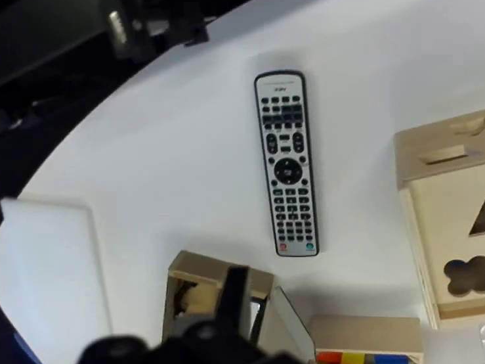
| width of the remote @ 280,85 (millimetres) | 49 |
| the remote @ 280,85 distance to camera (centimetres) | 47 |
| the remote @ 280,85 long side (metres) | 0.20 |
